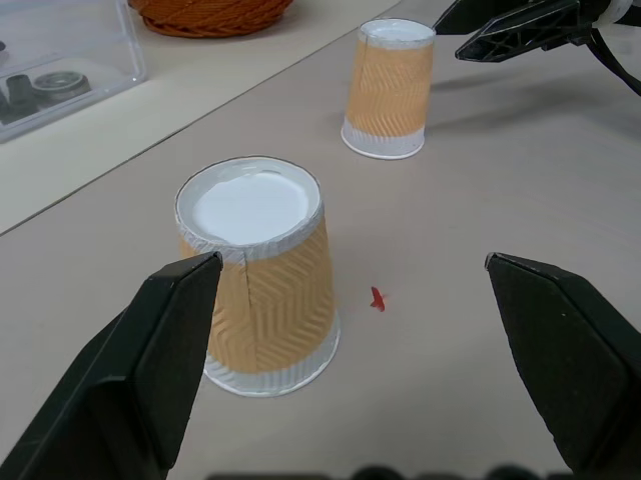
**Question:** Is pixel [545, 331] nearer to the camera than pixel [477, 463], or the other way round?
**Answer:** Pixel [545, 331]

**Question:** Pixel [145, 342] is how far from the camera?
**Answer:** 63 millimetres

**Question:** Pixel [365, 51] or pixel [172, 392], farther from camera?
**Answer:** Pixel [365, 51]

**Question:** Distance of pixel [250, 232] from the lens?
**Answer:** 135 millimetres

